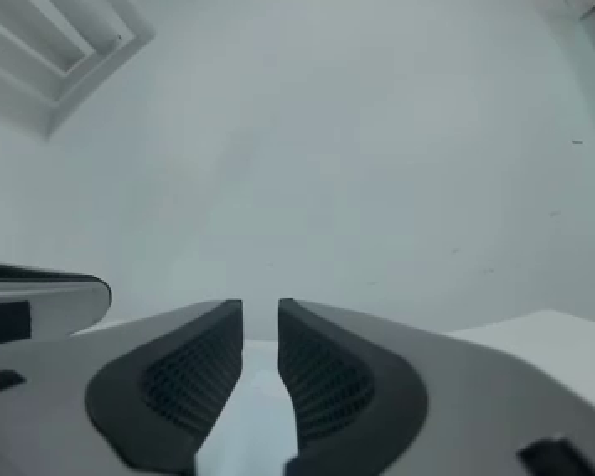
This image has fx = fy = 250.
Estimate the real-world distance between the spot at pixel (446, 27) and the spot at pixel (79, 32). Use cm. Answer: 149.9 cm.
Where along the depth axis is the spot at pixel (79, 32), counting from the camera (cm)? Answer: 57.9 cm.
Compute the depth of the spot at pixel (203, 196) in camera coordinates. Use cm. Answer: 73.5 cm.
Quick one: depth of the spot at pixel (165, 245) (cm)? Answer: 74.2 cm.
Can you estimate how far the spot at pixel (451, 51) is from the spot at pixel (41, 57) (cm)? Answer: 169.5 cm.
